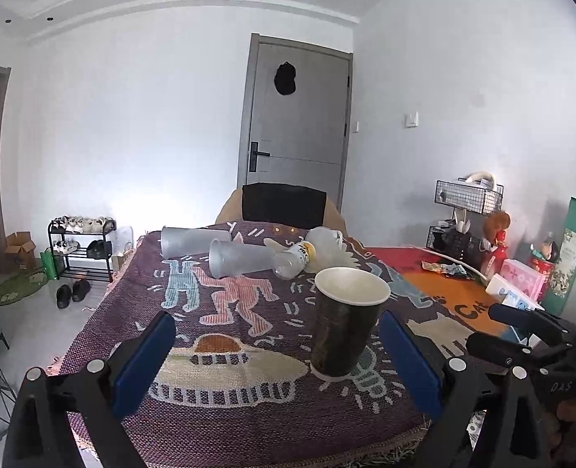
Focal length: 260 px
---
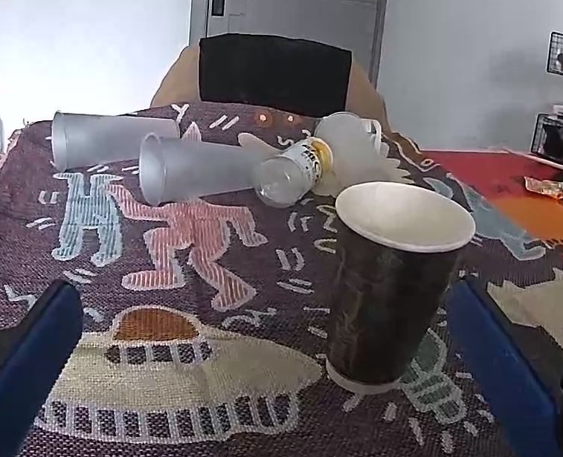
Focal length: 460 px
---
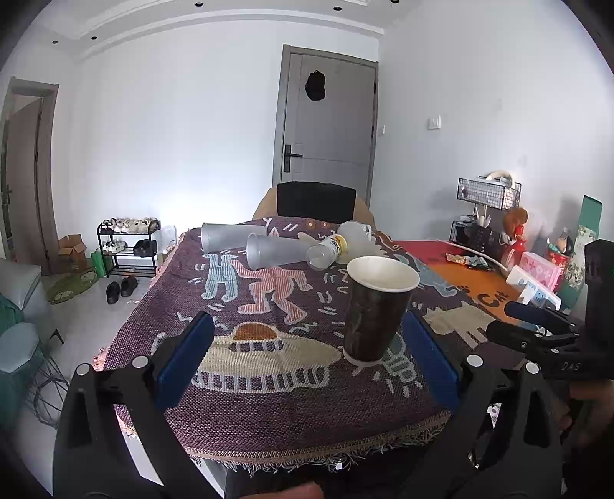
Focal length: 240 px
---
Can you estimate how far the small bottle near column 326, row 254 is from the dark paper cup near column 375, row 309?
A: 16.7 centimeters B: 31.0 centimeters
B
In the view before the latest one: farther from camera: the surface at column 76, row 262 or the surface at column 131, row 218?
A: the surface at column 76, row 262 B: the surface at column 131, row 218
B
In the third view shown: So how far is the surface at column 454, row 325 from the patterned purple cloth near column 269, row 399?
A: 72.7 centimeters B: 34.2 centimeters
B
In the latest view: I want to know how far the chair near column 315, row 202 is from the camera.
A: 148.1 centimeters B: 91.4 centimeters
B
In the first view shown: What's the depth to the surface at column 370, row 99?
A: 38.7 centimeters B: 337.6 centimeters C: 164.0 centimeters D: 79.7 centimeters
C
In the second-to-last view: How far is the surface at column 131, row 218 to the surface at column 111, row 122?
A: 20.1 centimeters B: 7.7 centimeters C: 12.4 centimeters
A
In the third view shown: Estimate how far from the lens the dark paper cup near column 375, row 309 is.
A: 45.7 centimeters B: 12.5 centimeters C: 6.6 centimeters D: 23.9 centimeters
D
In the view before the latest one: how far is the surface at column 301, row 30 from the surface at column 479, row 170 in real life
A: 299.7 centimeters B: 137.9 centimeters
B
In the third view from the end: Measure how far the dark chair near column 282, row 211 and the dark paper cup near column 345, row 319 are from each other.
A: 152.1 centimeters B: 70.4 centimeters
B
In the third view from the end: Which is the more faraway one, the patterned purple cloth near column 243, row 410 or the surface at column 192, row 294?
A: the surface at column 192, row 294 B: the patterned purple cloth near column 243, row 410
A
